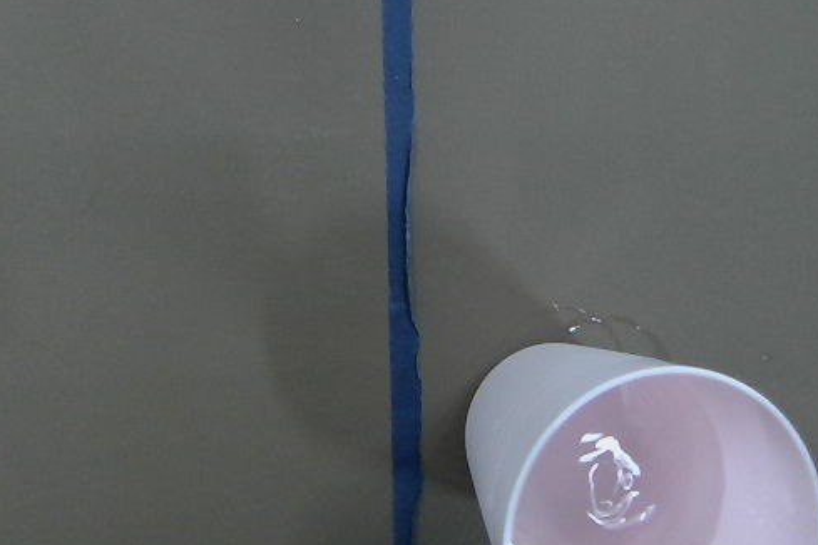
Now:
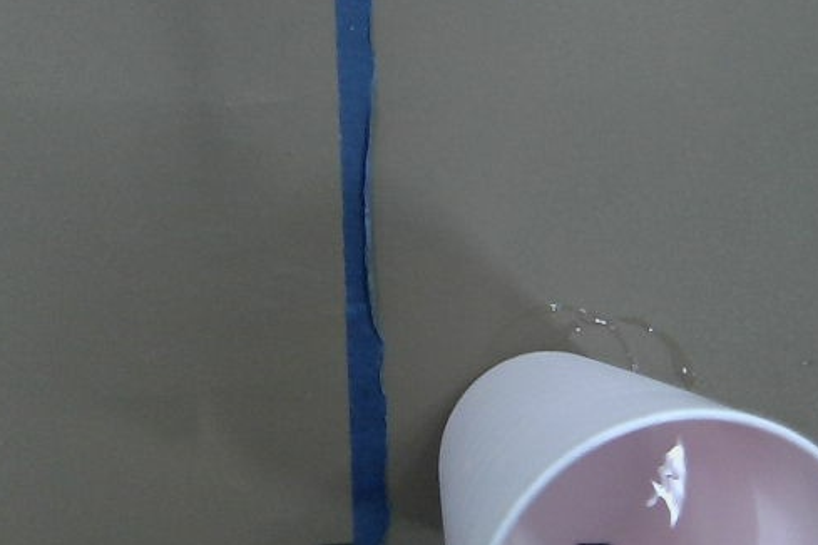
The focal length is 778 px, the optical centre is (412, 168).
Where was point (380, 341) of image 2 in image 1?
[417, 334]
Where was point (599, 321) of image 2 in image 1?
[595, 320]
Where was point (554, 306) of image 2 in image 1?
[558, 307]
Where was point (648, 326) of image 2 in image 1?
[635, 325]
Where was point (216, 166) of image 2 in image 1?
[286, 187]
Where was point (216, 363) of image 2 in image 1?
[283, 350]
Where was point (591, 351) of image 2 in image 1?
[589, 345]
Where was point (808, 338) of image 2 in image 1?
[767, 336]
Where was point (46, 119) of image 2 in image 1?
[149, 148]
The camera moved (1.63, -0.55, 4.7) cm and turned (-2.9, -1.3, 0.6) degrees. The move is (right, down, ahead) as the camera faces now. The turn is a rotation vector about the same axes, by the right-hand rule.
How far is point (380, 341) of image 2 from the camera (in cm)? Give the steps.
Same point in image 1: (417, 334)
Lens distortion: small
Corrected for the turn = (417, 334) rotated by (2.9, 1.3, -0.6) degrees = (436, 293)
Disparity in x = 436 - 380 = 56 px
Pixels from centre = 436 - 412 = 24 px
Depth = (focal length * move right - pixels from centre * move ahead) / disparity = (778 * 1.63 - 24 * 4.7) / 56 = (1268.14 - 112.8) / 56 = 1155.34 / 56 = 20.6 cm
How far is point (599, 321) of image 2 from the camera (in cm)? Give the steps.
Same point in image 1: (595, 320)
Lens distortion: small
Corrected for the turn = (595, 320) rotated by (2.9, 1.3, -0.6) degrees = (613, 278)
Disparity in y = 278 - 321 = -43 px
Pixels from centre = 278 - 168 = 110 px
Depth = (focal length * move down - pixels from centre * move ahead) / disparity = (778 * (-0.55) - 110 * 4.7) / (-43) = (-427.9 - 517) / (-43) = -944.9 / (-43) = 22.0 cm
